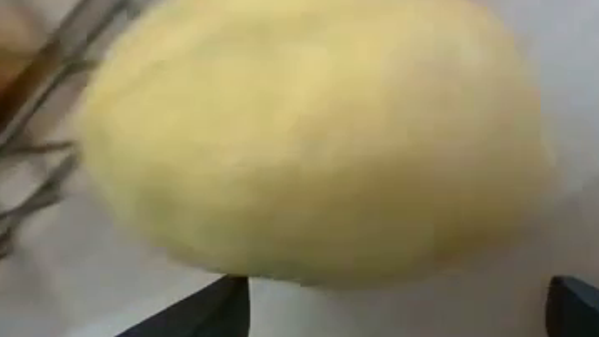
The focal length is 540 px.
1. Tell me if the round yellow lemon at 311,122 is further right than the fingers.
no
